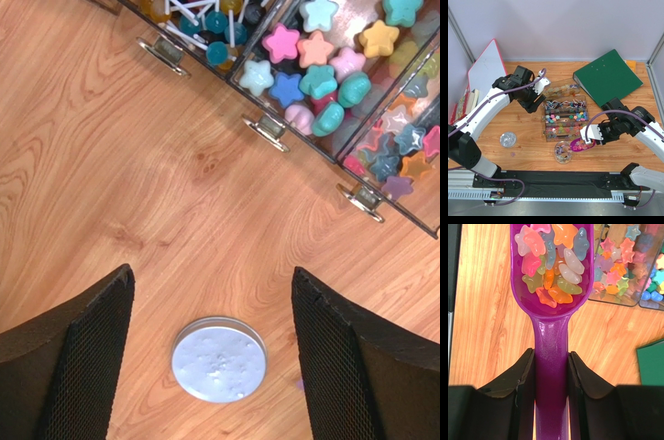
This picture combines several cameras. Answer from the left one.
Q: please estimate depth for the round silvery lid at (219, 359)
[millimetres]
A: I'd estimate 349 millimetres.
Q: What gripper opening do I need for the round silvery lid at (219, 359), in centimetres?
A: It's about 8.2 centimetres across.
